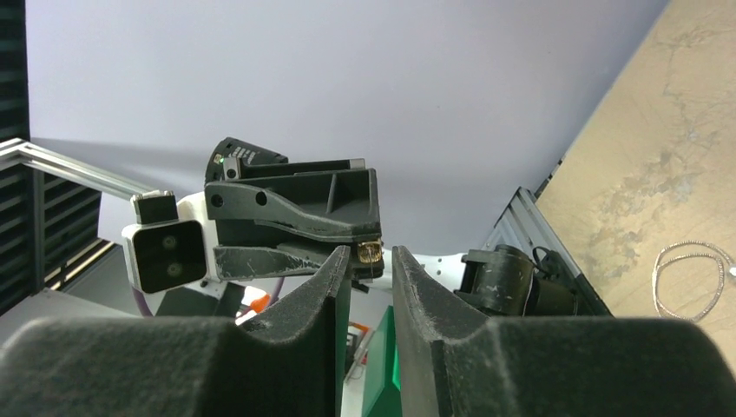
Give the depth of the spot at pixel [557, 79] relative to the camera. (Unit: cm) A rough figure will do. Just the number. 62
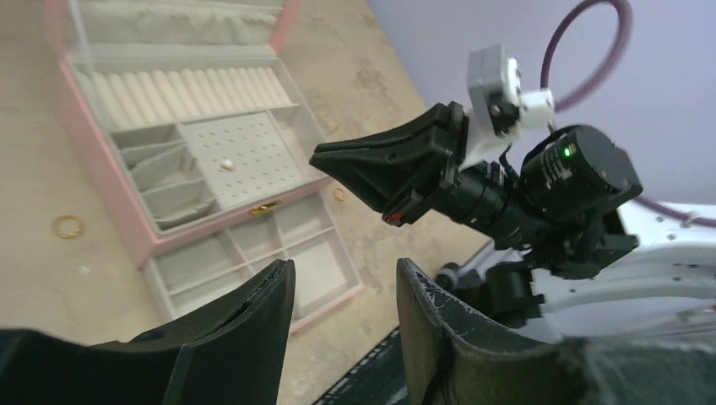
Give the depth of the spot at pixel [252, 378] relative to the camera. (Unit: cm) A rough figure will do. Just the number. 9
